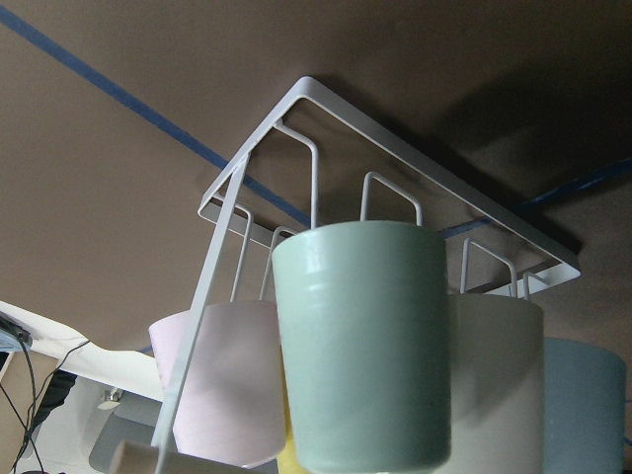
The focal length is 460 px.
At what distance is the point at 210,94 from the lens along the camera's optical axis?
0.24 metres

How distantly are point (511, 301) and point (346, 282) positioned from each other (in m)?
0.09

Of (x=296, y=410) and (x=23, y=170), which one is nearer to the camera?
(x=296, y=410)

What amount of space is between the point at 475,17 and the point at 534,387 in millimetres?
160

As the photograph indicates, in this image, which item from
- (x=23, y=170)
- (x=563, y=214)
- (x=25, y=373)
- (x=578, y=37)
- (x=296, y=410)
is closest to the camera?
(x=296, y=410)

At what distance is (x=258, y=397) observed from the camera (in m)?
0.24

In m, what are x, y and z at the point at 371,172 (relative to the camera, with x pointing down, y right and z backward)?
(-0.038, 0.031, -0.259)

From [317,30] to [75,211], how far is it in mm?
245

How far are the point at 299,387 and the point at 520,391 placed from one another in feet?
0.32

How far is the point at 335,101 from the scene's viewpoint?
22.6 cm

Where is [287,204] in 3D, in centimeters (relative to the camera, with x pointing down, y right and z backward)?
(-2.4, -1.9, -31.0)

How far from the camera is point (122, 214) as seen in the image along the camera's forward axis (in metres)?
0.34

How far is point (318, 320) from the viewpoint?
165 mm

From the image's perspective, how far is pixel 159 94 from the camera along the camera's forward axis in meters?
0.24

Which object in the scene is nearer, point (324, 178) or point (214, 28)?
point (214, 28)

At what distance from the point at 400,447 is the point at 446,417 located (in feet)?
0.08

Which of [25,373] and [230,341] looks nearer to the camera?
[230,341]

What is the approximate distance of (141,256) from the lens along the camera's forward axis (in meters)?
0.39

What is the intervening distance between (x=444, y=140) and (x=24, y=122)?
9.74 inches

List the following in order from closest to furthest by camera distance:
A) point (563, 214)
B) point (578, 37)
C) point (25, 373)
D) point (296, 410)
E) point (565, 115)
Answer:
point (296, 410) < point (578, 37) < point (565, 115) < point (563, 214) < point (25, 373)

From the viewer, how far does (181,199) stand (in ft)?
1.05

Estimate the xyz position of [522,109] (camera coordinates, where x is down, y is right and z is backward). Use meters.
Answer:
(-0.064, 0.100, -0.223)

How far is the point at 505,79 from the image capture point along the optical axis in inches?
8.34
